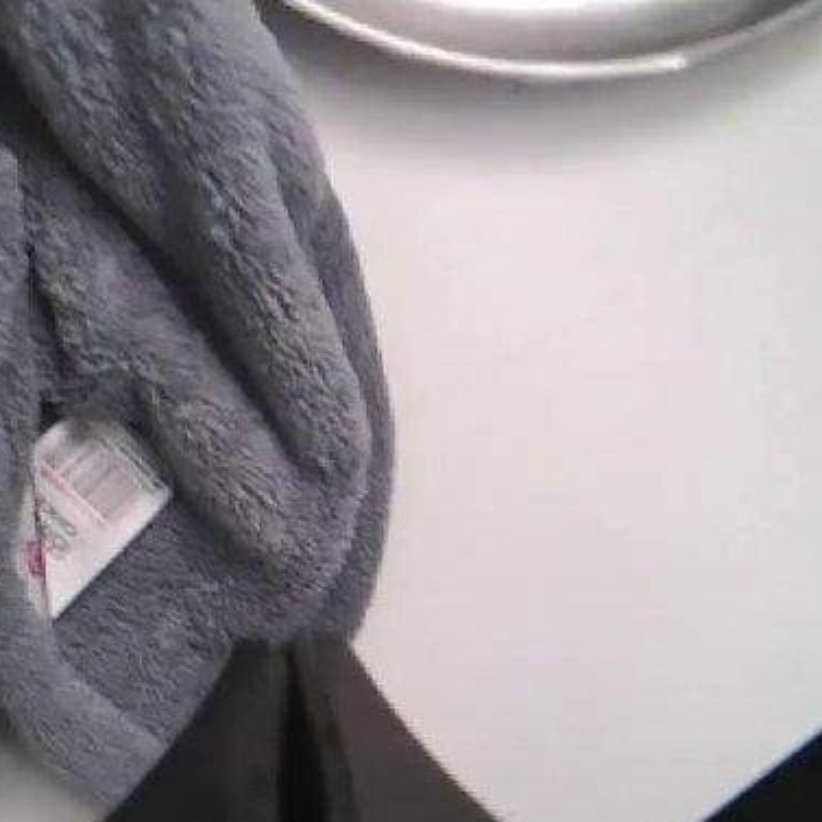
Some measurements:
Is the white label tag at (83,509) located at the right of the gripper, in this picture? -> No
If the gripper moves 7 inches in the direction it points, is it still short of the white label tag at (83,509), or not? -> No
